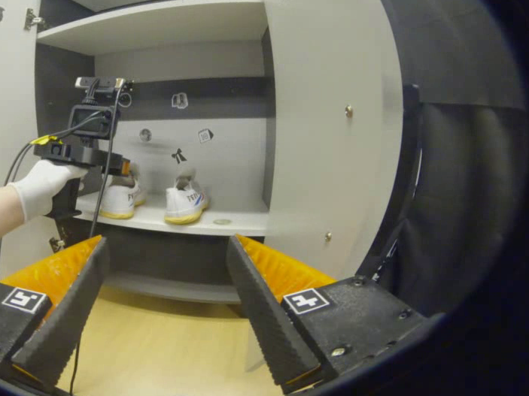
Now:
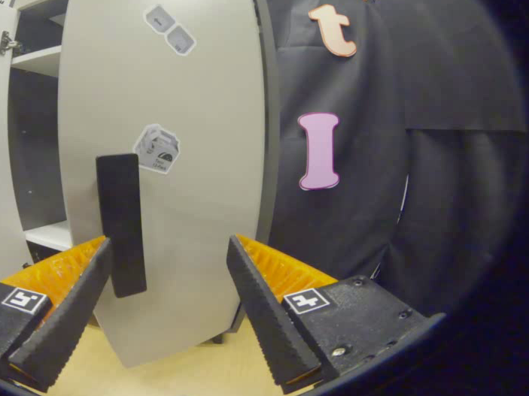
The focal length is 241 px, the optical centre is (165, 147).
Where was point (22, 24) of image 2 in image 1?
[44, 2]
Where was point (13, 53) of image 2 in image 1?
[38, 29]
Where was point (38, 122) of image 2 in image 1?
[64, 95]
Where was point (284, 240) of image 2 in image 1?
hidden
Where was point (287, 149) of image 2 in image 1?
hidden
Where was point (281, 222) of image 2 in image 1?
hidden
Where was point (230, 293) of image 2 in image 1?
hidden
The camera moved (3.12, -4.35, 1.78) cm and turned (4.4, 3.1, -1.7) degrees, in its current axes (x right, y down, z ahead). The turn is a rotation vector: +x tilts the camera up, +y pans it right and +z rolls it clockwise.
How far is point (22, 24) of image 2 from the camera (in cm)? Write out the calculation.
Same point in image 1: (44, 2)
Lens distortion: too large to triangulate
Estimated depth ≈ 41.0 cm
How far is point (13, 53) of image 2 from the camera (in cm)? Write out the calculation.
Same point in image 1: (38, 29)
Lens distortion: too large to triangulate
Estimated depth ≈ 41.2 cm
